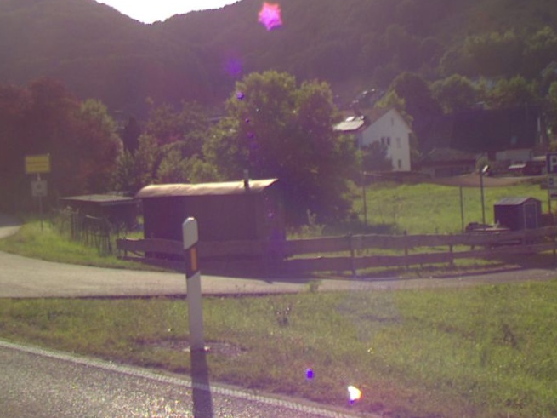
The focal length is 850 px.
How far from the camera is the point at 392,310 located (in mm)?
11898

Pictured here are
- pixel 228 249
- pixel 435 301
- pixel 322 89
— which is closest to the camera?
pixel 435 301

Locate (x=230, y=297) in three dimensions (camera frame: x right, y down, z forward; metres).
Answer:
(-0.70, 1.24, 12.39)

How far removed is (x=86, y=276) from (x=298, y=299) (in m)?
4.82

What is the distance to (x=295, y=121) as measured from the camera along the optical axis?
150ft

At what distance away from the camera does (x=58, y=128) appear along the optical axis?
195 feet

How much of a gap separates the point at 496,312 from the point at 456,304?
0.95 meters

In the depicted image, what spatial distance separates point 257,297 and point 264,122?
114 ft

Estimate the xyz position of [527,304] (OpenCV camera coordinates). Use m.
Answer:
(3.80, 1.40, 13.15)

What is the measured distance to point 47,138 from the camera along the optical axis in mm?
58767

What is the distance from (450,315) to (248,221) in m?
9.37

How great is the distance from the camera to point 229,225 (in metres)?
20.6

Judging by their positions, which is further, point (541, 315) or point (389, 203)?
point (389, 203)

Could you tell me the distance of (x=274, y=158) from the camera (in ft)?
149

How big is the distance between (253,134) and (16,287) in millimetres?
33734

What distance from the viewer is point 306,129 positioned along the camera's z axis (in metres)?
48.4

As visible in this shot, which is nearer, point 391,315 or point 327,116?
point 391,315

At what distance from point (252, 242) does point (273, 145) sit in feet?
84.3

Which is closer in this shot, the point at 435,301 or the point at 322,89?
the point at 435,301

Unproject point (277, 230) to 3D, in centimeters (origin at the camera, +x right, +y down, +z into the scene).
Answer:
(-4, 51, 2143)

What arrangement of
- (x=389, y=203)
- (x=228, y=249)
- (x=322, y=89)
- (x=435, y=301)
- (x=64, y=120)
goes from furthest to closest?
(x=389, y=203) > (x=64, y=120) > (x=322, y=89) > (x=228, y=249) > (x=435, y=301)

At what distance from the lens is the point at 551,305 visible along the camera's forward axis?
13.1m

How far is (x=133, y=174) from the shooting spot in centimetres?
6586
